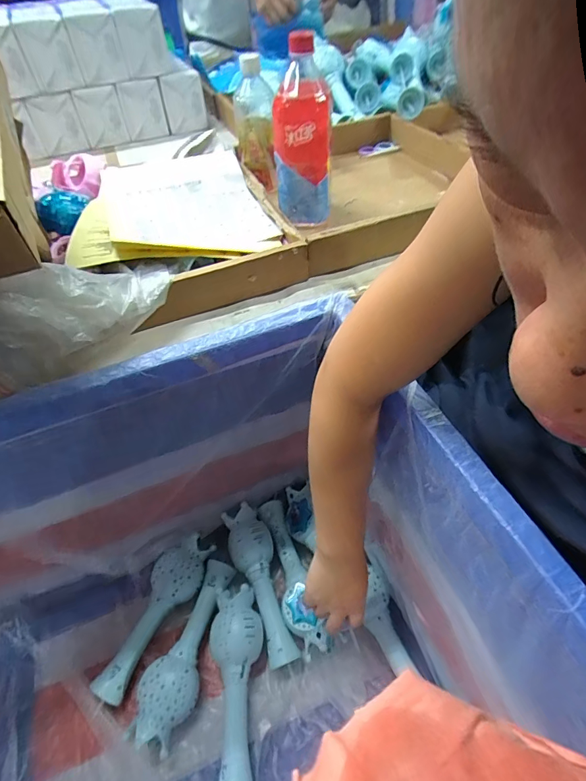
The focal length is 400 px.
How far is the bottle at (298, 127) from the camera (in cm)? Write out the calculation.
Edges: (302, 30), (300, 226)
Physical size: about 27.2 cm
Size in pixels = sqrt((302 - 300)^2 + (226 - 30)^2) = 196 px
Depth = focal length * physical size / size in pixels = 400 * 27.2 / 196 = 55.5 cm
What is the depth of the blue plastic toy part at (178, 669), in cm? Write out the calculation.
Edges: (228, 565), (137, 747)
Physical size: about 29.5 cm
Size in pixels = sqrt((228 - 137)^2 + (747 - 565)^2) = 203 px
Depth = focal length * physical size / size in pixels = 400 * 29.5 / 203 = 58.1 cm
